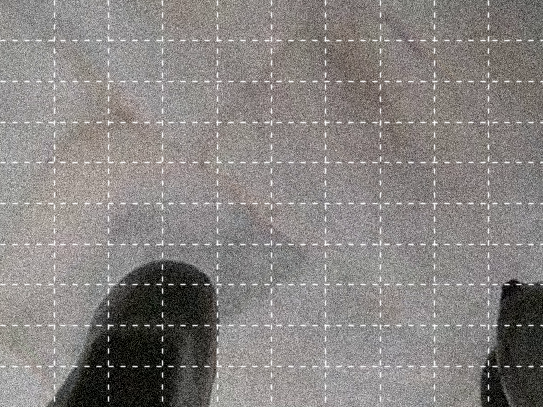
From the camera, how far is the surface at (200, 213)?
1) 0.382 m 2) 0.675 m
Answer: 2
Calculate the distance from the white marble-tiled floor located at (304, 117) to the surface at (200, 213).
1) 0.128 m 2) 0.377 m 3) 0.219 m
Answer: 1
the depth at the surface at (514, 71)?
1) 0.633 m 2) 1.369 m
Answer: 1
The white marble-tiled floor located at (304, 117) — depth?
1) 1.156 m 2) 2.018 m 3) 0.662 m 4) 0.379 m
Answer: 3
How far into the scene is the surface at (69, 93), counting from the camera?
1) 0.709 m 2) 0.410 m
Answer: 1
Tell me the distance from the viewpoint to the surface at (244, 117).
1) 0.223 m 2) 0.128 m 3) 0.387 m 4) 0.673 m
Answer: 4
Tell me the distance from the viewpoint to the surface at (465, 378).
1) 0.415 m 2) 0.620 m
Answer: 2
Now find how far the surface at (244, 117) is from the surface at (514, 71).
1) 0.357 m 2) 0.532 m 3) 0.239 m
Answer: 3
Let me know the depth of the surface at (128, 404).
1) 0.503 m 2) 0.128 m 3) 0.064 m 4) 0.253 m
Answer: 3
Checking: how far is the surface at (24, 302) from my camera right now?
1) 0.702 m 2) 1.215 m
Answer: 1
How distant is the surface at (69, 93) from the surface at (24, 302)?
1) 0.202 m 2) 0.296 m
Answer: 1
